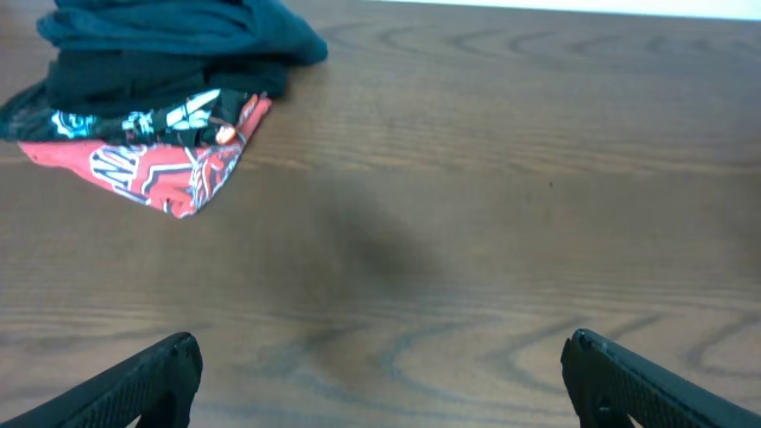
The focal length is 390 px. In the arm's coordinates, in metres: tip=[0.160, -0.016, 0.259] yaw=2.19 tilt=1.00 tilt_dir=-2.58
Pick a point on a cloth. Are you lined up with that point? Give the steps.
Cloth: pixel (170, 177)
Spot straight below the gripper: (352, 417)
Gap right in the picture ≈ -0.203 m
Gap up in the picture ≈ 0.217 m
Picture right, in the arm's axes = (cos(yaw), sin(yaw)) = (cos(2.19), sin(2.19)) = (-0.580, 0.814)
Picture up, in the arm's axes = (-sin(yaw), cos(yaw)) = (-0.814, -0.580)
Move = gap right · picture right + gap up · picture up = -0.203 · (-0.580, 0.814) + 0.217 · (-0.814, -0.580) = (-0.059, -0.291) m
Target = tip + move = (0.160, -0.016) + (-0.059, -0.291) = (0.101, -0.307) m
Length of the move = √((-0.059)² + (-0.291)²) = 0.297 m
Lined up (within 0.02 m)? 0.297 ≥ 0.02, so no
